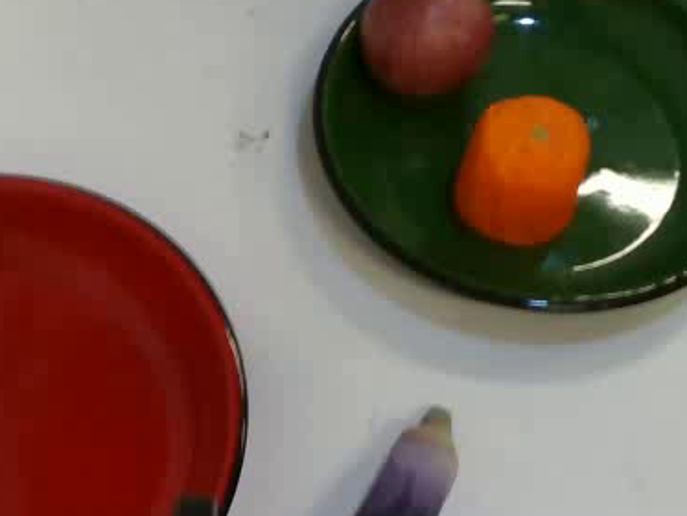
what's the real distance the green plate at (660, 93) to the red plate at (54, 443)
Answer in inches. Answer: That's roughly 14.3 in.
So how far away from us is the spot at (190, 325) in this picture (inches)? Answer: The spot at (190, 325) sits about 19.7 in away.
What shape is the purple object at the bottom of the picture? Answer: Long and tapered
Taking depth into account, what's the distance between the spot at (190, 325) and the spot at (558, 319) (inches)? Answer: ~6.9 in
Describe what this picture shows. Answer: A red dish, a green plate holding an orange item and a reddish round item, and a purple eggplant-like object are on a white surface.
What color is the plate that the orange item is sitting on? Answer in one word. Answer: Green
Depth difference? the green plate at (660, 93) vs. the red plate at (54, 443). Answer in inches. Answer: Approximately 5.1 in.
